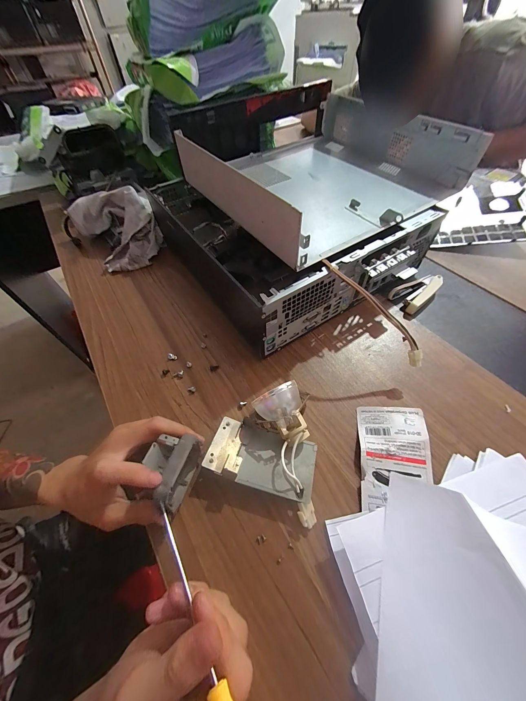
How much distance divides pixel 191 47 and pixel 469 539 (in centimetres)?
80.4

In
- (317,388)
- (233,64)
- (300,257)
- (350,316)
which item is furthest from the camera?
(233,64)

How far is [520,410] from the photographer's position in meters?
0.298

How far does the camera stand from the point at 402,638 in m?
0.181

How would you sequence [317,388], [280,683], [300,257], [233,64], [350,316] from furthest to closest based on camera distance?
[233,64]
[350,316]
[317,388]
[300,257]
[280,683]

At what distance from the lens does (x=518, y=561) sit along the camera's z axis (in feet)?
0.678

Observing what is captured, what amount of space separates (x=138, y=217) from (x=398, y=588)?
61.6cm

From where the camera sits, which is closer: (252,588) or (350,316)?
(252,588)

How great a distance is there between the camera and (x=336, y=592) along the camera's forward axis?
0.211 metres

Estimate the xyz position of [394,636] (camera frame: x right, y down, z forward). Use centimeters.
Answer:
(9.4, 20.6, 18.1)

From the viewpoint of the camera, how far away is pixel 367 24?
0.541 metres

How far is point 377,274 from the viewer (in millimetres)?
332

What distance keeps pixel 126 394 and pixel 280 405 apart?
0.667 feet

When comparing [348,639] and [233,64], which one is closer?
[348,639]

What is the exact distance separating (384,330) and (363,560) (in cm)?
28.2

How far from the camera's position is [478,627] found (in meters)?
0.182

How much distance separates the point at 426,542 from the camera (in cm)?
20.6

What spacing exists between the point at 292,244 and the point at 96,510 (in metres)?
0.330

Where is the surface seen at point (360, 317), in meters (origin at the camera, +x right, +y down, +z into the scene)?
(0.150, -0.051, 0.387)

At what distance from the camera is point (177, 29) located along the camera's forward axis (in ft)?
1.442

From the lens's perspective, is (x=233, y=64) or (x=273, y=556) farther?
(x=233, y=64)

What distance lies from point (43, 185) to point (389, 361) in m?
0.994

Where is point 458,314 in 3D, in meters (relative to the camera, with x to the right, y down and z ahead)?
(0.307, -0.056, 0.395)
